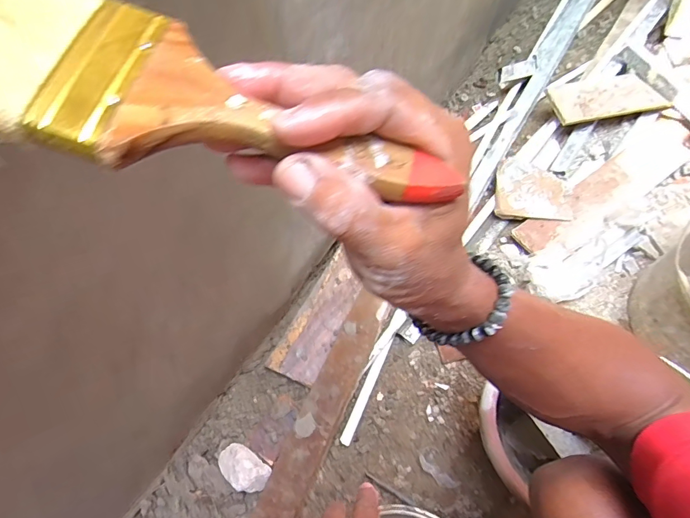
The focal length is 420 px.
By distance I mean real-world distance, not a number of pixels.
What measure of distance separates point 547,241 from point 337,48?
0.52 meters

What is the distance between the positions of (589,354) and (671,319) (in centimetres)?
47.6

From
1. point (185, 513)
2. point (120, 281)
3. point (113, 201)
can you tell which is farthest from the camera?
point (185, 513)

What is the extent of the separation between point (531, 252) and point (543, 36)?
0.61 meters

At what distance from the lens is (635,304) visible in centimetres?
73.7

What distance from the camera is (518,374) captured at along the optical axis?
272 mm

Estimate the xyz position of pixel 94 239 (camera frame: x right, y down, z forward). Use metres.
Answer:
(-0.182, -0.013, 0.295)

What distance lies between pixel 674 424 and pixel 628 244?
0.61m

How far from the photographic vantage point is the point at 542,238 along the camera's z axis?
79.4 cm

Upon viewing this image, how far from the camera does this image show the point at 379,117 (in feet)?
0.52

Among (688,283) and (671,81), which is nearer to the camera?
(688,283)

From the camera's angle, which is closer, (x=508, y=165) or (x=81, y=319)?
(x=81, y=319)

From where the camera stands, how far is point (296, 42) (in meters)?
0.41

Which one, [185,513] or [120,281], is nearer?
[120,281]

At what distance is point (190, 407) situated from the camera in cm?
60.1

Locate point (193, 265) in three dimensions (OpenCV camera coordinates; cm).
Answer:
(-15.2, 0.8, 41.1)

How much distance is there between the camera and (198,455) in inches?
24.14

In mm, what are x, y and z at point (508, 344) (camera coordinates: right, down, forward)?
(95, 52, 254)

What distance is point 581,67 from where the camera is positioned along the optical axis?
102.0 centimetres

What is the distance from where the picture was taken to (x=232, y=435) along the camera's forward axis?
65.3cm

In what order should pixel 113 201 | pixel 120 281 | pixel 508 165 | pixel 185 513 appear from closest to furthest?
pixel 113 201
pixel 120 281
pixel 185 513
pixel 508 165

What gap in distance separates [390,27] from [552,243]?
0.46m

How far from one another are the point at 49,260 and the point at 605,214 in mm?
843
